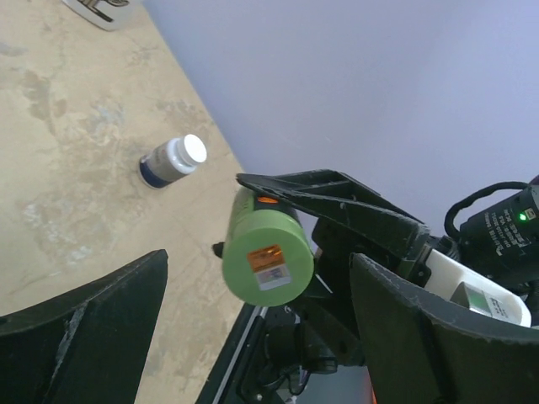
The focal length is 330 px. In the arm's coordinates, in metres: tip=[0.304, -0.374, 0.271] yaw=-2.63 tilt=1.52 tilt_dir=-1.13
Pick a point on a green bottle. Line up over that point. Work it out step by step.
Green bottle: at (268, 264)
Going straight down, the gripper lands at: (13, 345)
Offset right in the image ≈ 0.024 m
Offset up in the image ≈ 0.010 m
Image right, in the arm's axes = (cos(yaw), sin(yaw)) = (cos(-2.63), sin(-2.63)) = (-0.872, -0.490)
Image up, in the arm's axes = (-sin(yaw), cos(yaw)) = (0.490, -0.872)
Move = offset right · image right + offset up · image up = 0.024 · (-0.872, -0.490) + 0.010 · (0.490, -0.872) = (-0.016, -0.020) m
Goal = tip + move = (0.304, -0.374) + (-0.016, -0.020) = (0.288, -0.394) m
Distance to move = √((-0.016)² + (-0.020)²) = 0.026 m
Lined up before the move (within 0.02 m)? 0.026 ≥ 0.02, so no
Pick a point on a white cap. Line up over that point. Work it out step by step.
White cap: at (191, 149)
Going straight down, the gripper lands at: (13, 345)
Offset right in the image ≈ 0.070 m
Offset up in the image ≈ 0.233 m
Image right, in the arm's axes = (cos(yaw), sin(yaw)) = (cos(-2.63), sin(-2.63)) = (-0.872, -0.490)
Image up, in the arm's axes = (-sin(yaw), cos(yaw)) = (0.490, -0.872)
Move = offset right · image right + offset up · image up = 0.070 · (-0.872, -0.490) + 0.233 · (0.490, -0.872) = (0.053, -0.237) m
Goal = tip + move = (0.304, -0.374) + (0.053, -0.237) = (0.357, -0.611) m
Distance to move = √(0.053² + (-0.237)²) = 0.243 m
Lined up before the move (within 0.02 m)? 0.243 ≥ 0.02, so no
